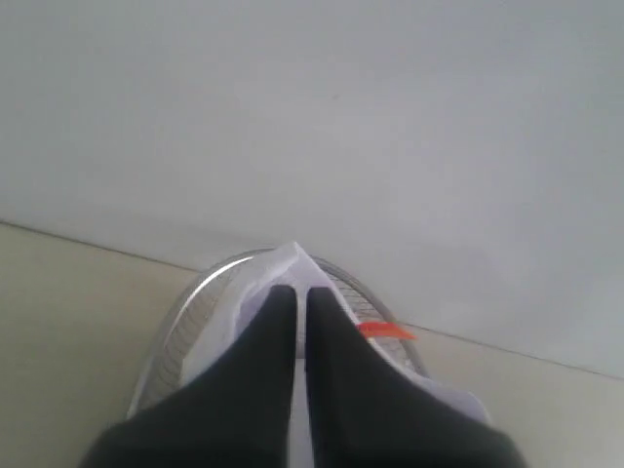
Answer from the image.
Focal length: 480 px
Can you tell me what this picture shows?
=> Dark gripper fingers are in front of a round wire mesh basket with something thin and white in it and a small orange-red piece, on a tan surface by a plain pale wall.
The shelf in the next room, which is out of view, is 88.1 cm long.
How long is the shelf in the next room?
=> 88.1 cm
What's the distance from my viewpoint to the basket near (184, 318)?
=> It's 34.0 cm away.
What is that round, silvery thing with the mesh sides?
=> a wire mesh basket
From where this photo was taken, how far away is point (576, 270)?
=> Its depth is about 38.1 cm.
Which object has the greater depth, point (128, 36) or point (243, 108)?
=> Probably point (243, 108).
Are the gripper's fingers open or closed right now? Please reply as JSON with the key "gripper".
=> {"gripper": "closed"}
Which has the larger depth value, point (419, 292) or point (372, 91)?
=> It would be point (419, 292).
